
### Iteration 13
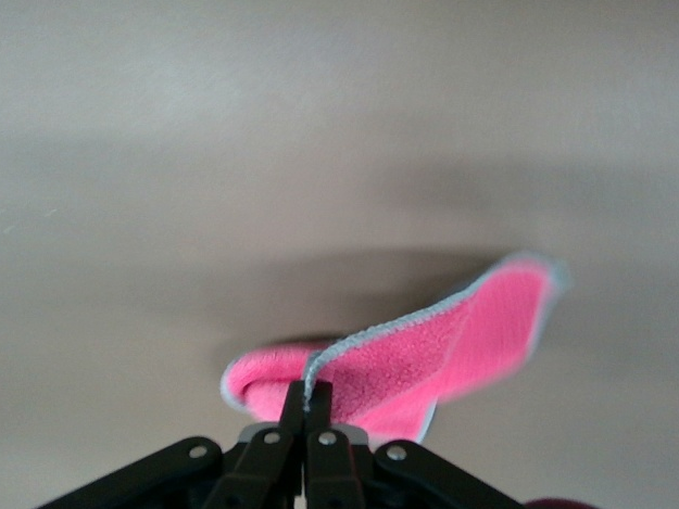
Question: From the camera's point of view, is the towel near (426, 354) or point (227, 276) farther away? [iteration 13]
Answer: point (227, 276)


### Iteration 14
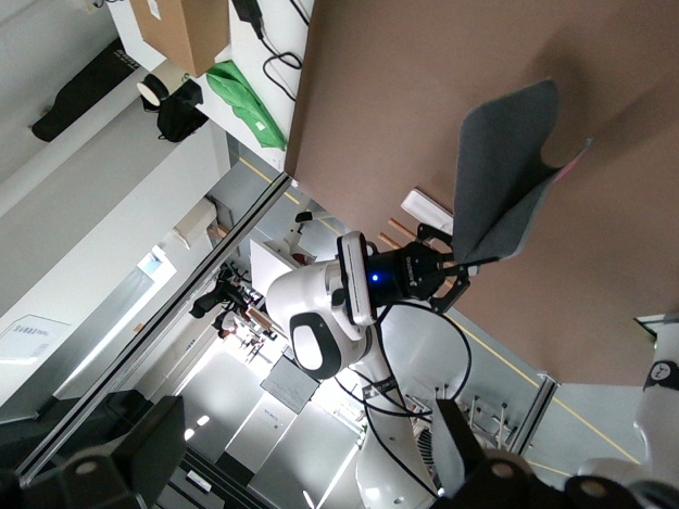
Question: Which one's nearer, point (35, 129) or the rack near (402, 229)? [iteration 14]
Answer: rack near (402, 229)

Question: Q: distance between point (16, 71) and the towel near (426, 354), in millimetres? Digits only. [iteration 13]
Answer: 315

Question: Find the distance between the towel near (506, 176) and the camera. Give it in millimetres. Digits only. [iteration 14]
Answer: 554

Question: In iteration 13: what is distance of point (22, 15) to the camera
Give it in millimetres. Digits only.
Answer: 263

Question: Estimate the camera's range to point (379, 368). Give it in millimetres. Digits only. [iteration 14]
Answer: 703

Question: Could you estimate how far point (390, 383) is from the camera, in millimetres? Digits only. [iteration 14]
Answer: 719

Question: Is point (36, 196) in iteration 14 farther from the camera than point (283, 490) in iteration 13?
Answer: Yes

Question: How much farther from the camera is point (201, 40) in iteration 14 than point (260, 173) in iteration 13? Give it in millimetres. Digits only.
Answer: 656

